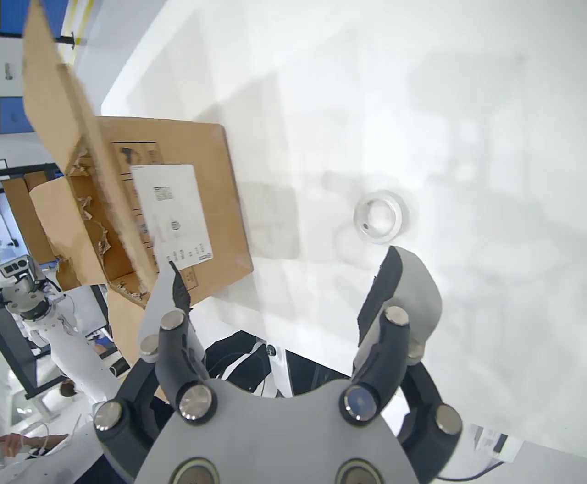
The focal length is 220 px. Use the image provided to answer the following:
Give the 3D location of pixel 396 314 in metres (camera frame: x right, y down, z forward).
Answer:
(0.037, 0.027, 0.077)

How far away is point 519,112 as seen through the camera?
146 mm

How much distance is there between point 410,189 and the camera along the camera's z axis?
0.21m

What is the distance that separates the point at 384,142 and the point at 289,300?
26.6 centimetres

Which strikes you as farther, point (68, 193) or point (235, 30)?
point (68, 193)

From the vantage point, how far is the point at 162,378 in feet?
0.22

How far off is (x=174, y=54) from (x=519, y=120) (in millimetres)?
458

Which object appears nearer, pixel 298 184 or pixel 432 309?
pixel 432 309

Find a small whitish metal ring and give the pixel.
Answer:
(382, 216)

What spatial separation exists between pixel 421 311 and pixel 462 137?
0.547 ft

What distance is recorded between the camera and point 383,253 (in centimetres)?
24.1

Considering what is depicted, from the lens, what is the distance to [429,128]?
18.4 cm

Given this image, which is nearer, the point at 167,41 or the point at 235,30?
the point at 235,30

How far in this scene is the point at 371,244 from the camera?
0.809ft

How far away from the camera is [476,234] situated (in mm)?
185

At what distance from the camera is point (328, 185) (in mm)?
258

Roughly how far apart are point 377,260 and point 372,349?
18.9 cm

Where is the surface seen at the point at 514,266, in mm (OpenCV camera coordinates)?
(184, 23, 175)
